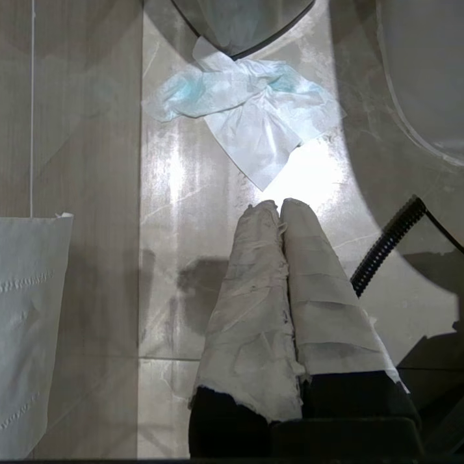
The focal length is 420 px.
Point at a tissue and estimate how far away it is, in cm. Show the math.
Pixel: (267, 110)
Edges: (220, 144), (276, 61)
Span in pixels = √((276 − 220)² + (144 − 61)²) = 100 px
Real span ≈ 14.0 cm
Distance = focal length × real span ÷ span in pixels = 420 × 14.0 ÷ 100 = 58.8 cm
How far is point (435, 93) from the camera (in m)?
0.50
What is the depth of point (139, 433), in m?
0.62
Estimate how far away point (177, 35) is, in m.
0.60
